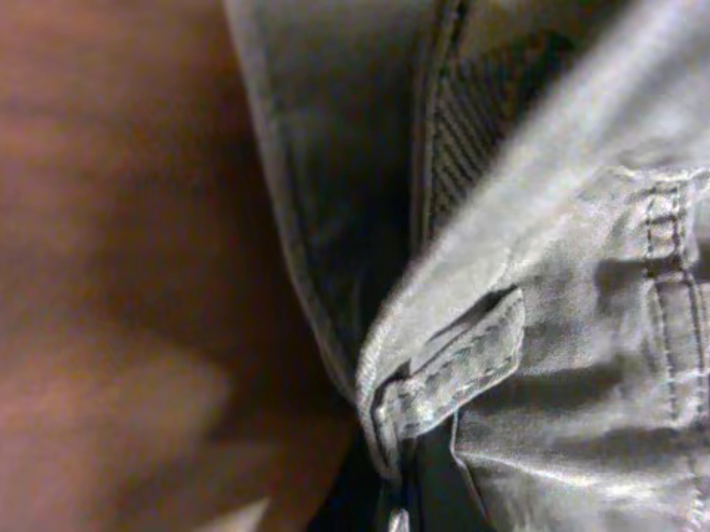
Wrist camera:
What's the z-distance of the point at (244, 503) from the camera? No need to be exact. Answer in a sentence. -> The camera depth at the point at (244, 503) is 92 mm.
At what distance from the camera does the point at (352, 481) appear? No need to be exact. Answer in a sentence. -> The point at (352, 481) has a depth from the camera of 66 mm.
Tell me how far into the scene the point at (283, 249) sits, measured from the camera. No need to be exact. Answer in a sentence. -> The point at (283, 249) is at a depth of 91 mm.
How far does the camera sit from the point at (349, 161)? No need to be exact. Answer in a sentence. -> From where the picture was taken, the point at (349, 161) is about 92 mm away.
Kindly provide the distance between the point at (349, 161) and the point at (244, 503). No need to be exact. Answer in a sentence. -> The point at (349, 161) and the point at (244, 503) are 67 mm apart.
Relative to the camera, is the point at (0, 413) nearer than the point at (324, 464)? -> Yes.
From where this photo was taken, how far away is the point at (43, 290)? No need to be exact. Answer in a sentence. -> The camera depth at the point at (43, 290) is 76 mm.
